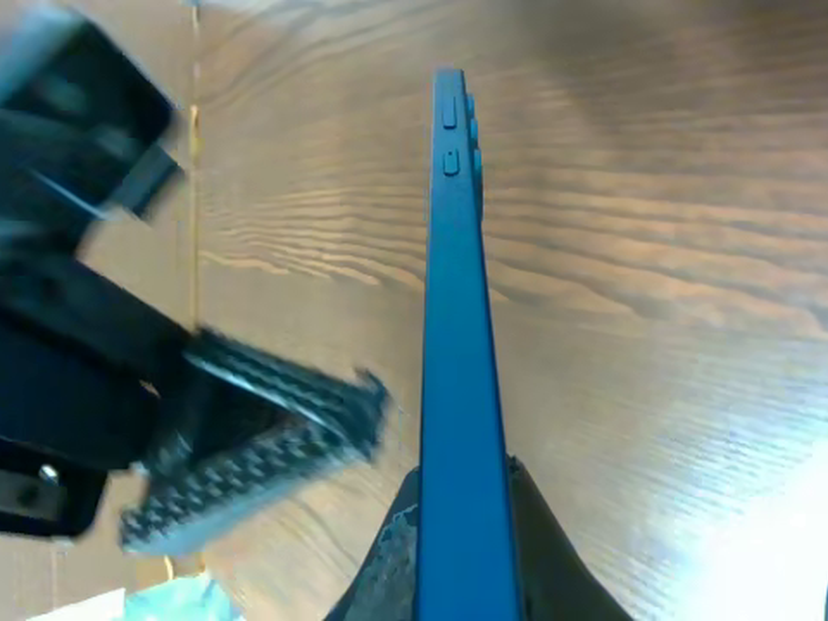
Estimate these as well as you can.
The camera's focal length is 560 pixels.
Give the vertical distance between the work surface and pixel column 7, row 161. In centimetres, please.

About 24.3 centimetres

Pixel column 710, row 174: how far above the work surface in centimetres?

About 0.0 centimetres

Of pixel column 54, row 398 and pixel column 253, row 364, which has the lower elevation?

Pixel column 253, row 364

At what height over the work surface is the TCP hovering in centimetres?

About 19.3 centimetres

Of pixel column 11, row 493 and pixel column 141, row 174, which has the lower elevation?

Pixel column 141, row 174

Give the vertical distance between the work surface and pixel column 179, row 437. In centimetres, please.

About 20.8 centimetres

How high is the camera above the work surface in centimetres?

About 25.4 centimetres

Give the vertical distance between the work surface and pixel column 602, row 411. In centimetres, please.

About 0.0 centimetres

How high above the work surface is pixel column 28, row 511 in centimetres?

About 24.3 centimetres

